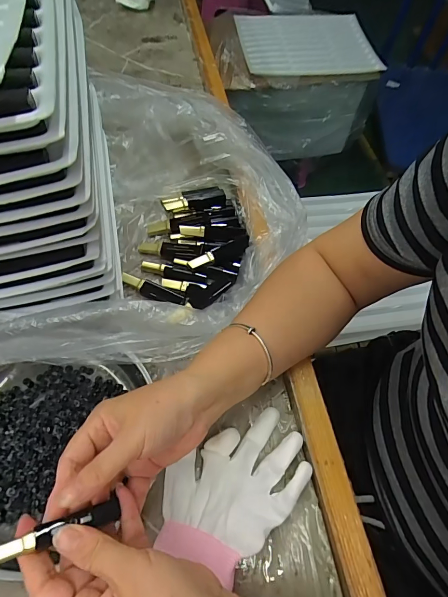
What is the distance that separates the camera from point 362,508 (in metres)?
0.38

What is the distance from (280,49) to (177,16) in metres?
0.57

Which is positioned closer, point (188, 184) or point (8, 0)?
point (8, 0)

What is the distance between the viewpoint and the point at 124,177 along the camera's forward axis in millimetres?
501

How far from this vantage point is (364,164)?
153.6 centimetres

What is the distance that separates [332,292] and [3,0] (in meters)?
0.35

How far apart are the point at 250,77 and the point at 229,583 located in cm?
113.7

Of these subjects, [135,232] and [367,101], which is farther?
[367,101]

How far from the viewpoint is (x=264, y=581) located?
30.6cm

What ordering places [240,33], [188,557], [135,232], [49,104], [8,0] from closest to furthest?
[49,104]
[8,0]
[188,557]
[135,232]
[240,33]

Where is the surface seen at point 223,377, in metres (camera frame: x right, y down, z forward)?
(-0.001, 0.064, 0.288)

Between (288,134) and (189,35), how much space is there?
0.57 m

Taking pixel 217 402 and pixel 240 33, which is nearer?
pixel 217 402

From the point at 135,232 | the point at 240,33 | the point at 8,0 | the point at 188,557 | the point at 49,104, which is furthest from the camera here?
the point at 240,33

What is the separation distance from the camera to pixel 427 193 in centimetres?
25.5

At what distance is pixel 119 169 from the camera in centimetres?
50.3

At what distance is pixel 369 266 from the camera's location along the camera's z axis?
320 millimetres

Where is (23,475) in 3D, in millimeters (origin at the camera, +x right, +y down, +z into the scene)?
(-186, 164, 330)

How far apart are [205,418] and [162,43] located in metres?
0.75

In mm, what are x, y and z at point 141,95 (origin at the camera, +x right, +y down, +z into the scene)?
(-115, -282, 482)

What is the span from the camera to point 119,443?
0.25 metres

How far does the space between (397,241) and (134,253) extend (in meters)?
0.30

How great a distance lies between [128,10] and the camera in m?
0.74
